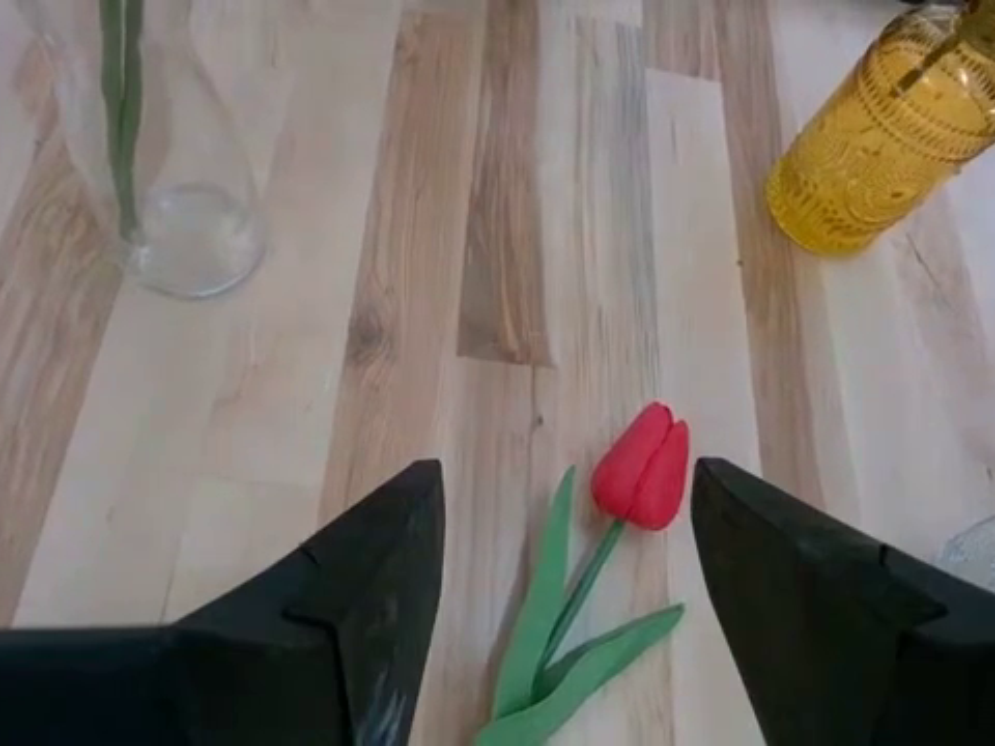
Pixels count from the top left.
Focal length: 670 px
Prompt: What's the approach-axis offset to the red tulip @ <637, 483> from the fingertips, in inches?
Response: Approximately 4.4 in

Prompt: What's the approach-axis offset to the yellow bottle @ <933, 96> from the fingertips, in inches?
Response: Approximately 7.0 in

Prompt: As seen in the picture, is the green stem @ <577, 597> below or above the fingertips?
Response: Below

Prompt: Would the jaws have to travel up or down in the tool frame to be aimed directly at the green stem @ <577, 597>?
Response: Down

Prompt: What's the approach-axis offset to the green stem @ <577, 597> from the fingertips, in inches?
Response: Approximately 4.0 in

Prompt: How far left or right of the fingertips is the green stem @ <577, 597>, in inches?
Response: Right: 0.6 in

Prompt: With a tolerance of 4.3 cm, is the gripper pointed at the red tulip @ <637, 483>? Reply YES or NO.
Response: NO

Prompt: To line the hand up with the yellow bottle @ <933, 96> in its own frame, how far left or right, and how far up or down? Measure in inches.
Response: Right: 6.0 in / up: 2.7 in

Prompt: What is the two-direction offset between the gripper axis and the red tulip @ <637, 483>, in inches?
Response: Right: 1.4 in / down: 2.5 in

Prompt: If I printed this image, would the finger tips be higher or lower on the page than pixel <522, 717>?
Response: Higher

